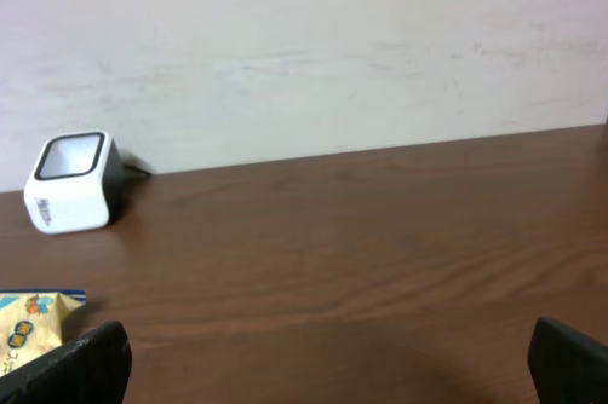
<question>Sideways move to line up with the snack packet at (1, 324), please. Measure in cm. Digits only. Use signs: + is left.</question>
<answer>23.5</answer>
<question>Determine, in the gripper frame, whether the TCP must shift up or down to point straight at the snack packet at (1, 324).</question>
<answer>down</answer>
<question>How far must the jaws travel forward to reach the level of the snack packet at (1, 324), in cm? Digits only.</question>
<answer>15.0</answer>
